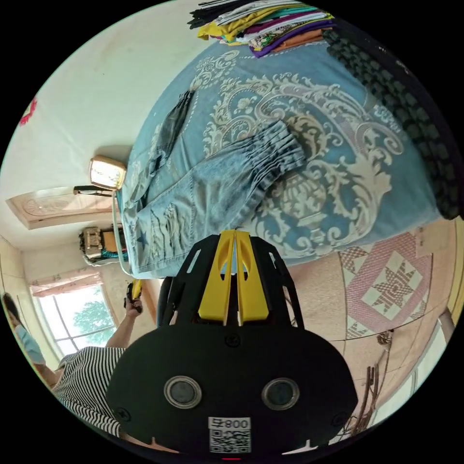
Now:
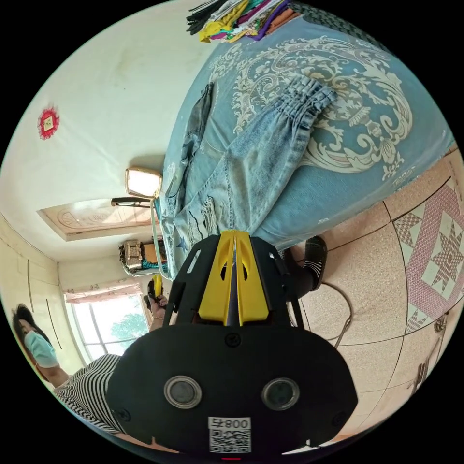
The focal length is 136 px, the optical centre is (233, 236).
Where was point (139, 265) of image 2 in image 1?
[99, 254]
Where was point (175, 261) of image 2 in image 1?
[138, 263]
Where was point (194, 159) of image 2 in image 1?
[160, 171]
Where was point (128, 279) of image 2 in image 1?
[88, 269]
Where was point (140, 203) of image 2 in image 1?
[102, 192]
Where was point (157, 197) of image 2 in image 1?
[120, 188]
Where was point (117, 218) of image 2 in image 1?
[78, 205]
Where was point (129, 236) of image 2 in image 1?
[89, 223]
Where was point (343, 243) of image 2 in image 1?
hidden
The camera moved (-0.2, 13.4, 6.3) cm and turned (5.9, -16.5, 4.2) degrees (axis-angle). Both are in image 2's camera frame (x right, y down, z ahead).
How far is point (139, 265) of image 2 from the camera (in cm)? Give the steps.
Same point in image 1: (99, 254)
Lens distortion: too large to triangulate
Estimated depth: about 215.0 cm
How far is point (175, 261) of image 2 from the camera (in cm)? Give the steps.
Same point in image 1: (138, 263)
Lens distortion: too large to triangulate
Estimated depth: about 75.3 cm
